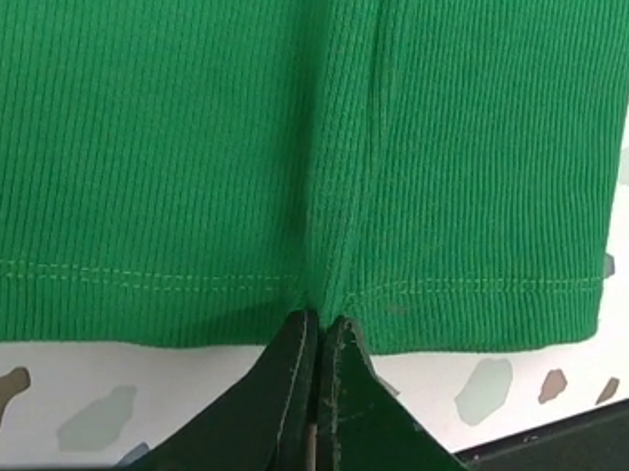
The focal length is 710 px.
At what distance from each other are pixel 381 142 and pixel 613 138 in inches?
2.49

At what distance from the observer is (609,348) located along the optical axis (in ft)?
0.662

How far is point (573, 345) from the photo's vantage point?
198mm

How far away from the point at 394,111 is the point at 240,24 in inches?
1.49

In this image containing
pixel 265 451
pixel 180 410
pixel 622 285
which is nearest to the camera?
pixel 265 451

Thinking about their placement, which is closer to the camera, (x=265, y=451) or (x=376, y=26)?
(x=265, y=451)

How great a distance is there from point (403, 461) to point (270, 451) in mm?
15

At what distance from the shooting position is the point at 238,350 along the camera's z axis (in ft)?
0.557

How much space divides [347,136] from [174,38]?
0.040 m

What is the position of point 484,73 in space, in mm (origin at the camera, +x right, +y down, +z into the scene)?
(39, -37, 159)

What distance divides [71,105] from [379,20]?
0.214 feet

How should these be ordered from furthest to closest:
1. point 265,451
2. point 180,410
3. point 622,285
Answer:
point 622,285 > point 180,410 > point 265,451

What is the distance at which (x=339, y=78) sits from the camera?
14.8cm

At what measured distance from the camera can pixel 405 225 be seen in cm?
16.3

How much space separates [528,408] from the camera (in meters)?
0.200

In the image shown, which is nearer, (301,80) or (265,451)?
(265,451)

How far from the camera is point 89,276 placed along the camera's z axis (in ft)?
0.493

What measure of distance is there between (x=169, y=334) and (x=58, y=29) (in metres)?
0.067

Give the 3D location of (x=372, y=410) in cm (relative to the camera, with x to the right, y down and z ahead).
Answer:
(0.8, 2.3, 9.5)

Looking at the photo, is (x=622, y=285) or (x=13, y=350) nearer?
(x=13, y=350)

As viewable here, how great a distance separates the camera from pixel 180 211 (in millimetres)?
152

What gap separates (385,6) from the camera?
14.8 centimetres

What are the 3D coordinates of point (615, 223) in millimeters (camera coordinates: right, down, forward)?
(83, -3, 189)
